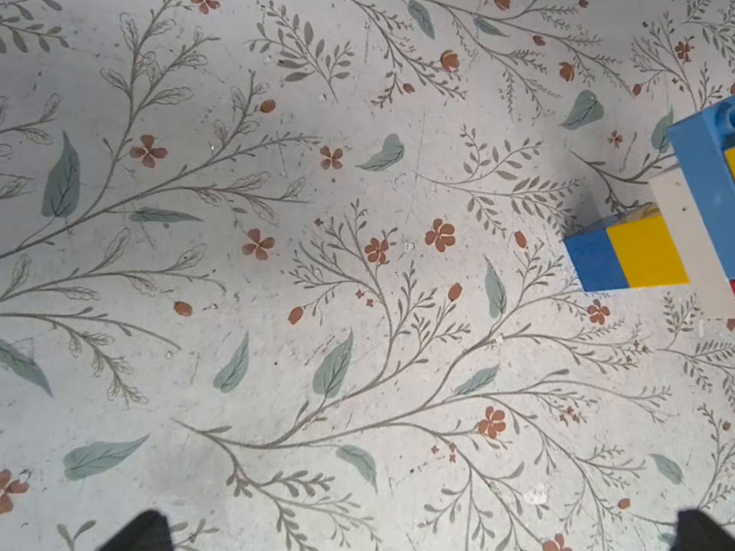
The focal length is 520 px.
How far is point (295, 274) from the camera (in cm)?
24.9
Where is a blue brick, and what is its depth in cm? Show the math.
Location: (734, 122)
Edges: (720, 103), (720, 261)
Size in the image = 261 − 103 = 158 px
Actual size ≈ 5.8 cm
Distance = focal length × actual size ÷ size in the image = 520 × 5.8 ÷ 158 = 19.1 cm
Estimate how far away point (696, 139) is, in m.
0.195
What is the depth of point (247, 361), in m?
0.237
